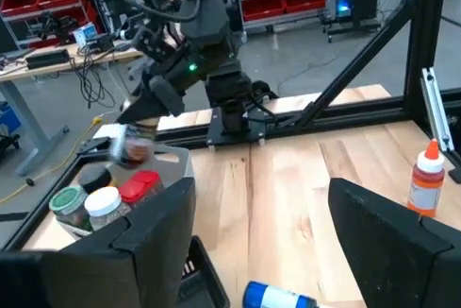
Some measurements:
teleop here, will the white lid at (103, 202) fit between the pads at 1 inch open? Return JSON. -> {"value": false}
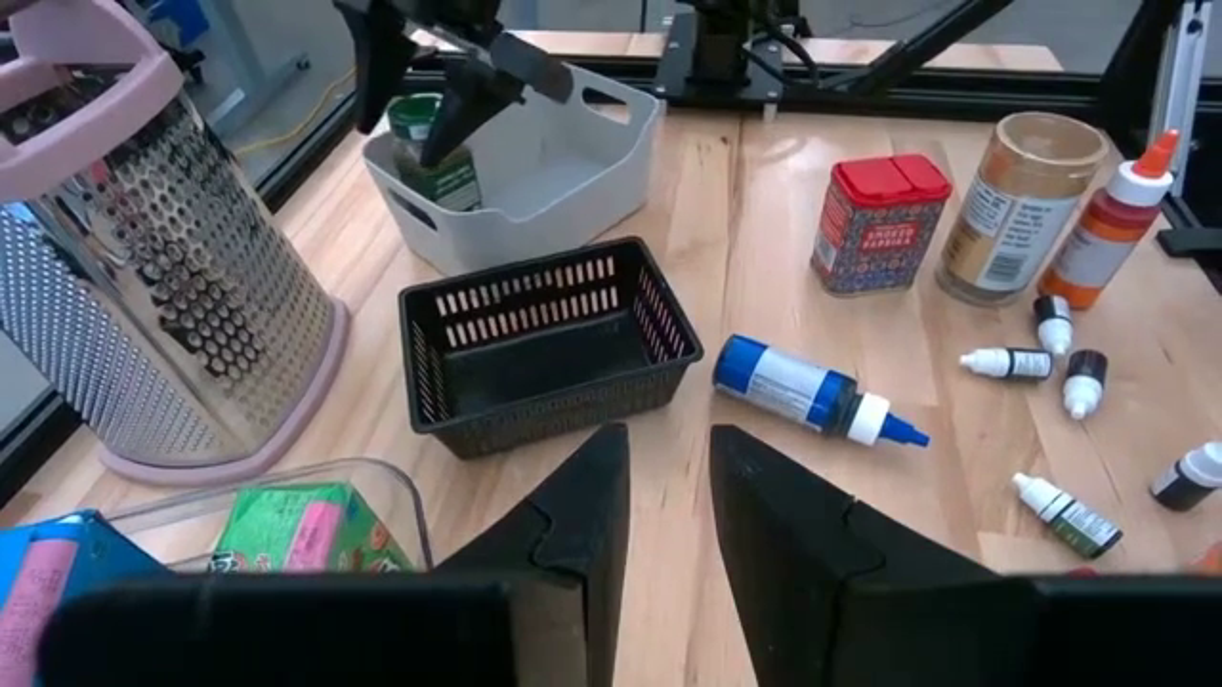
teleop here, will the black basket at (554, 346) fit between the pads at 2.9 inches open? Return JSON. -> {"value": false}
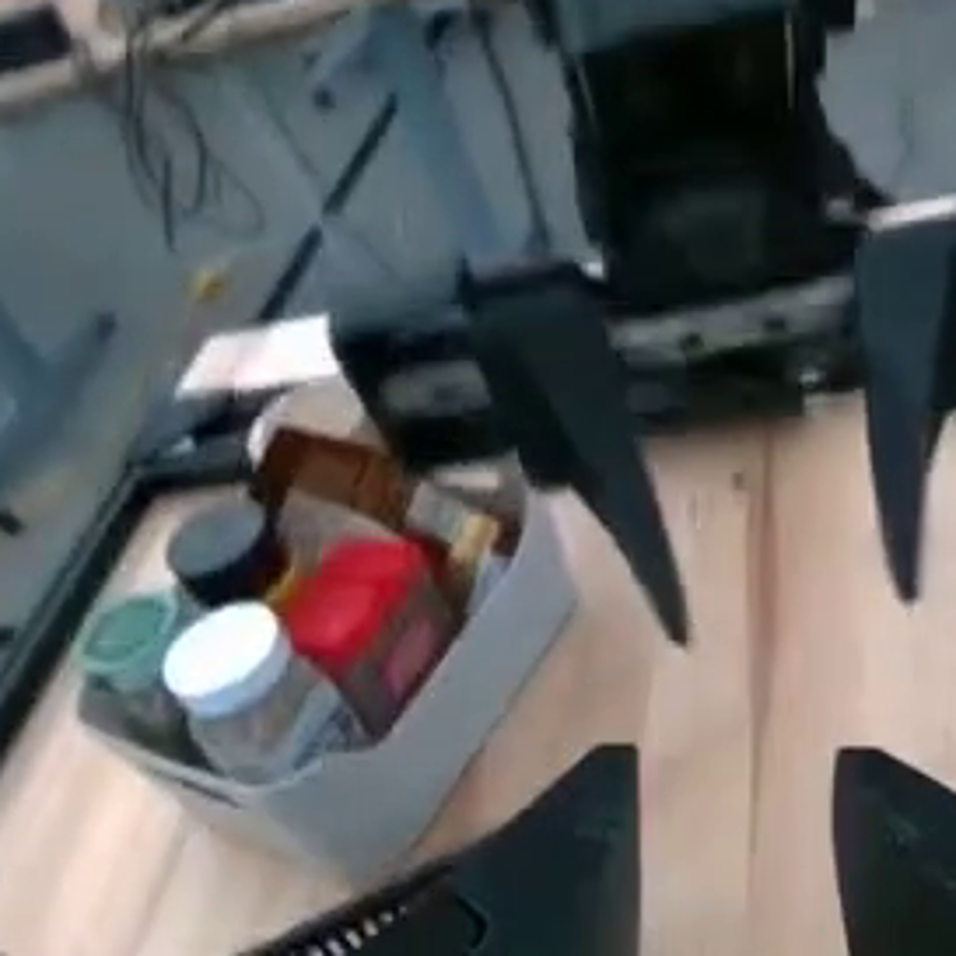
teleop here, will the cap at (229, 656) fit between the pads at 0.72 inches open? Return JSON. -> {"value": false}
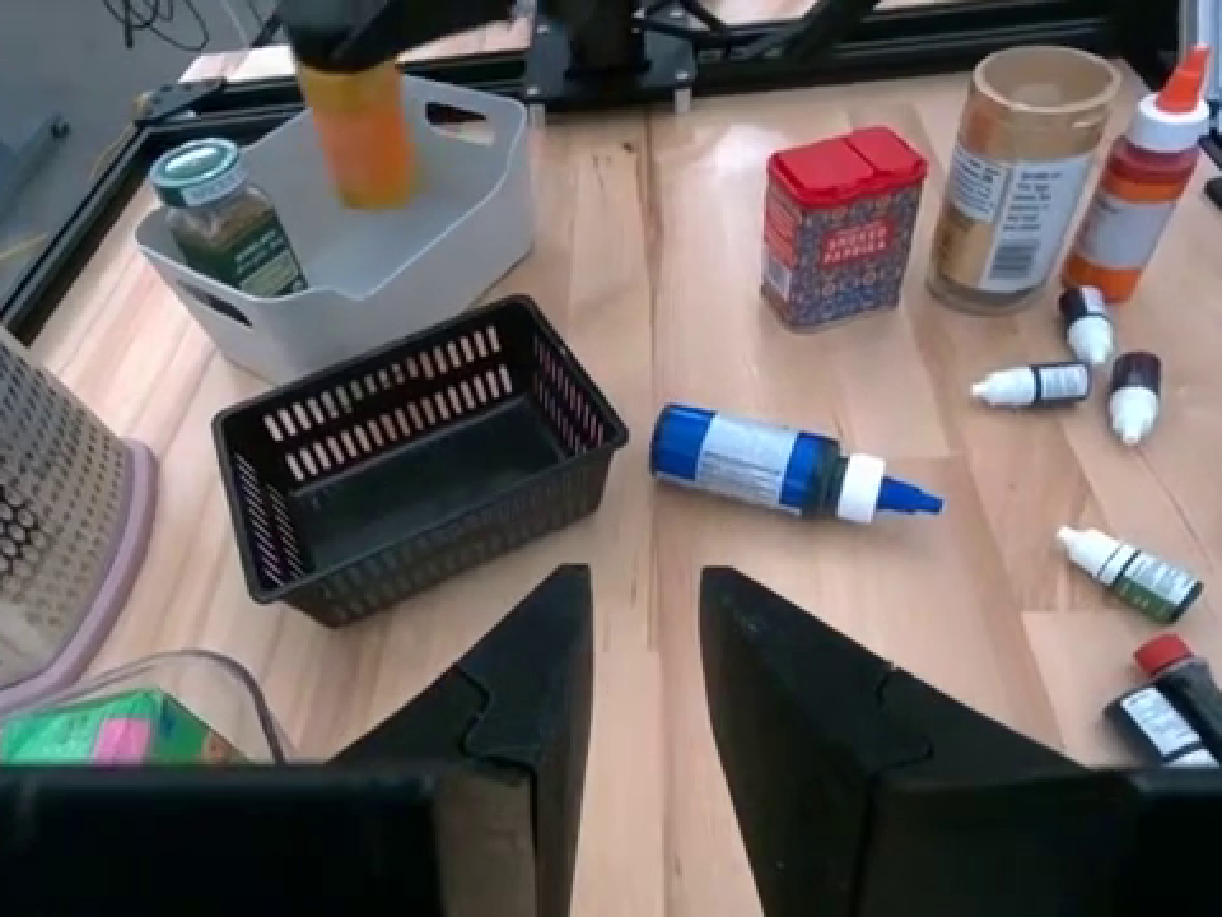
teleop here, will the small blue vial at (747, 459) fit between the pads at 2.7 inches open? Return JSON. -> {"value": true}
